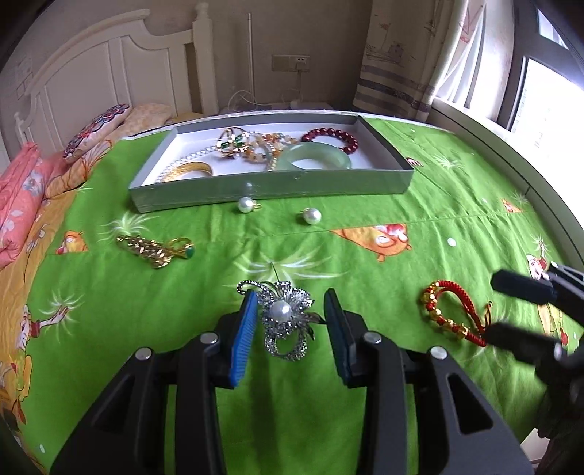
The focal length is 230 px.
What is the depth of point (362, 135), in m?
0.297
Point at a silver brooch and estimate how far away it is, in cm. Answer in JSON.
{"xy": [284, 304], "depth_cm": 11.3}
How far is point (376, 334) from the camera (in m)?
0.078
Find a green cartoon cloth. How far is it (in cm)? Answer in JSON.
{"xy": [461, 223], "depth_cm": 19.4}
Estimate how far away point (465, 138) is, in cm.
41.4
